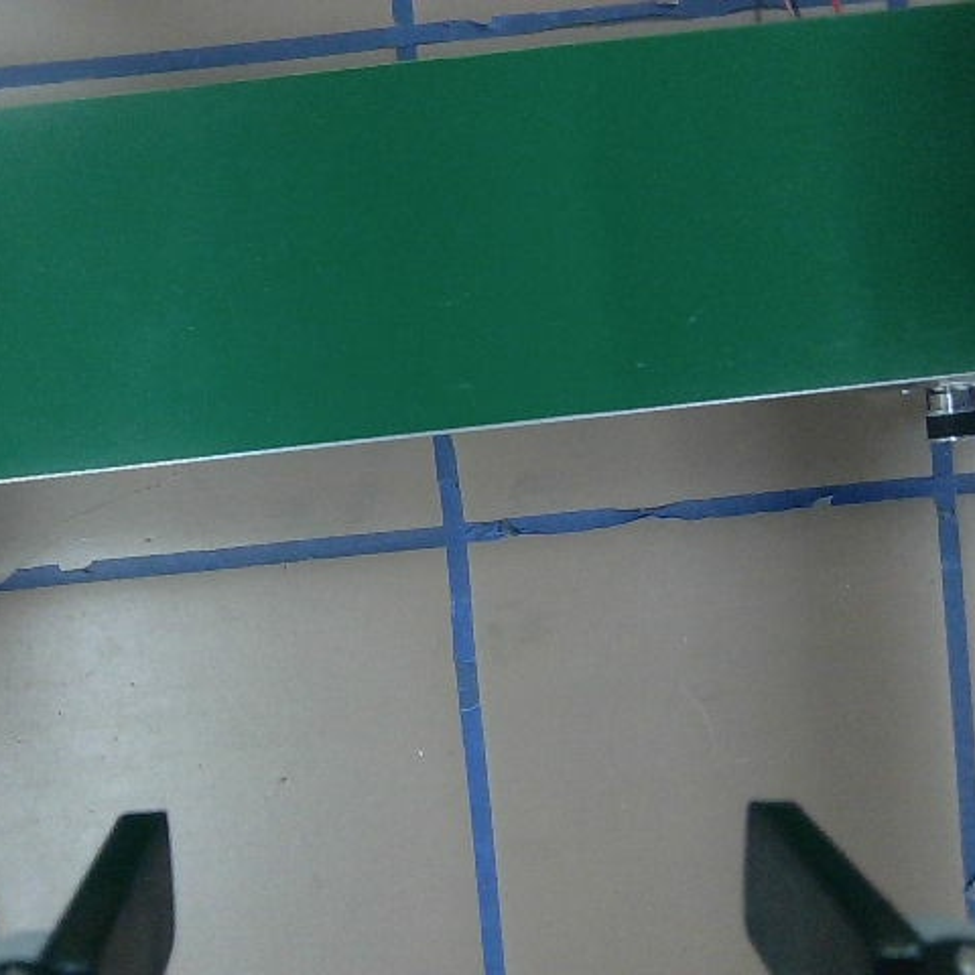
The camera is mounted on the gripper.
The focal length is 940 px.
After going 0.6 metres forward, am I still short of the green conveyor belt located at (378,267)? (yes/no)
No.
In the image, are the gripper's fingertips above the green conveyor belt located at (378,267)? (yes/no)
No.
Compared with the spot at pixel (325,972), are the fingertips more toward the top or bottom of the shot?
Top.
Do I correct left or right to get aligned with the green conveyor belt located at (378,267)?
left
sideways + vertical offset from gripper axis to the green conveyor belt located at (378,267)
0.014 metres left; 0.122 metres up.
